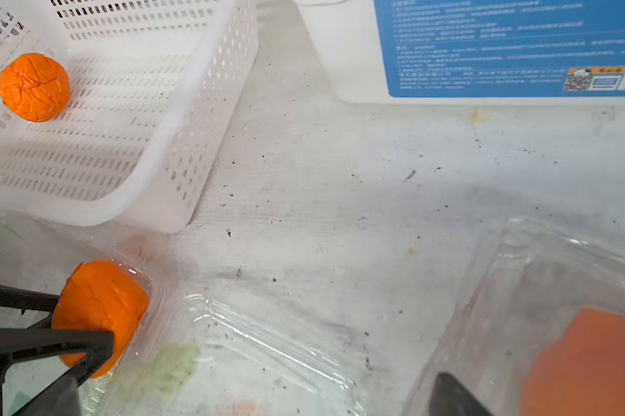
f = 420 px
**Question:** Please report the left/right offset of the white perforated basket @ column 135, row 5 from the gripper. Say it as you would aloud.
**Answer:** thirteen centimetres left

**Question:** Relative to where the hand is now, is the orange @ column 33, row 82 left or right?
**Answer:** left

**Question:** vertical gripper-frame offset to the white perforated basket? Say it as you would aloud.
**Answer:** two centimetres up

